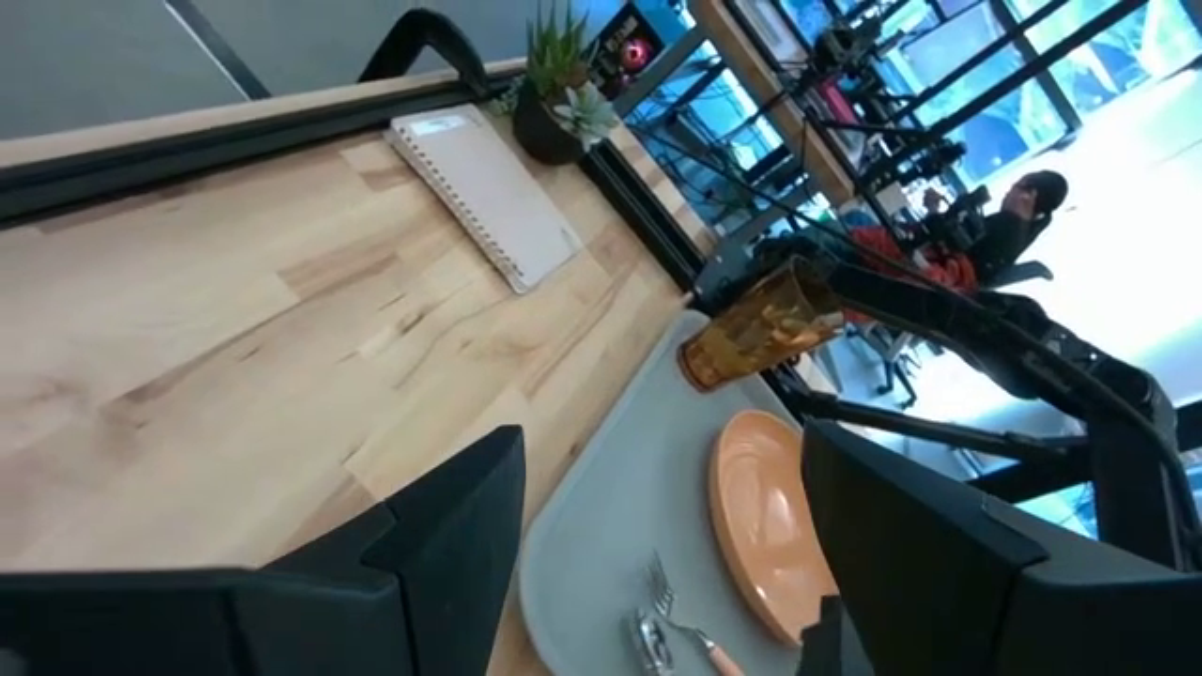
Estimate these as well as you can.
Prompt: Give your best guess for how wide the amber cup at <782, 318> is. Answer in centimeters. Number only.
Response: 7.7

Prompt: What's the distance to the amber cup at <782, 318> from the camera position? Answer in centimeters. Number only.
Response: 59.4

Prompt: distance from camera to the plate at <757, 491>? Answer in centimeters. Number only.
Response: 64.4

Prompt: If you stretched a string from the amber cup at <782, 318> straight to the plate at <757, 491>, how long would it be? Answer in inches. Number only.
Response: 7.4

